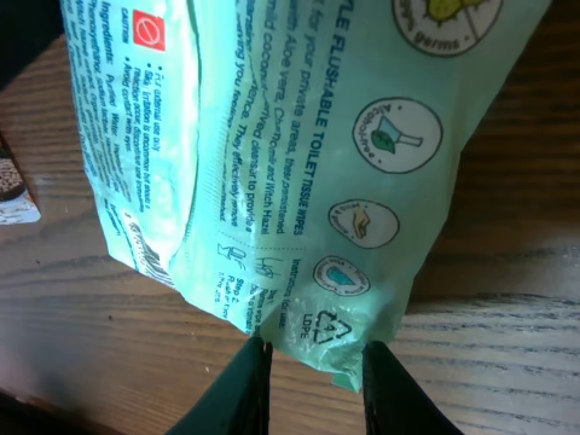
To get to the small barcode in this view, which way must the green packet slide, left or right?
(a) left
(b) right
a
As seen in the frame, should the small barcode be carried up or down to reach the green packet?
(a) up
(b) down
a
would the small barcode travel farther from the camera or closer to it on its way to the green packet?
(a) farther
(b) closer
b
